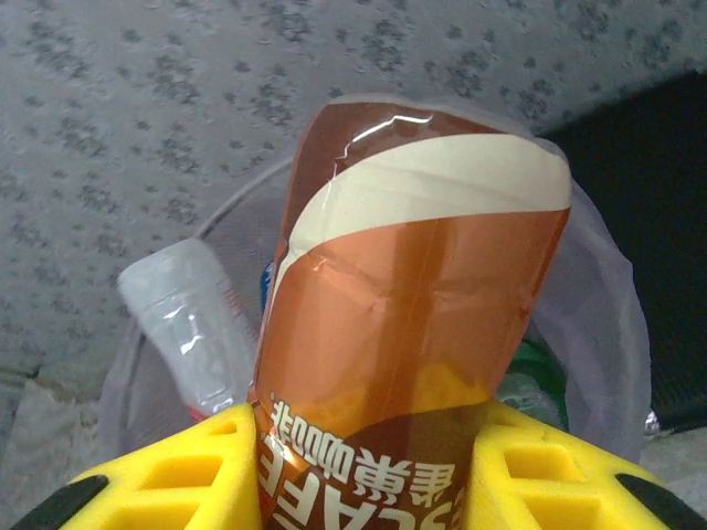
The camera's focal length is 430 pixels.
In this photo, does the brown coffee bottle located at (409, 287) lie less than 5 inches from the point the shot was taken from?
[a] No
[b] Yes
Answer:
[b] Yes
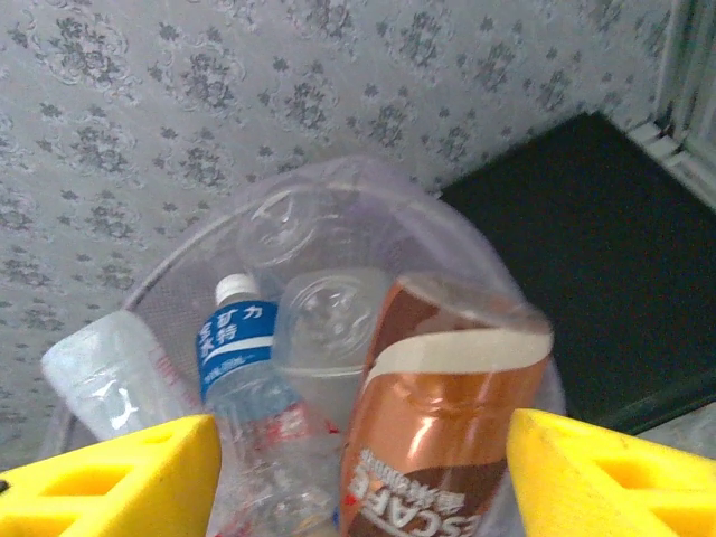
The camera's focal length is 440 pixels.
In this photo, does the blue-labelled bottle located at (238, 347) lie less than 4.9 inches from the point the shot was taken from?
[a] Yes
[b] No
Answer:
[b] No
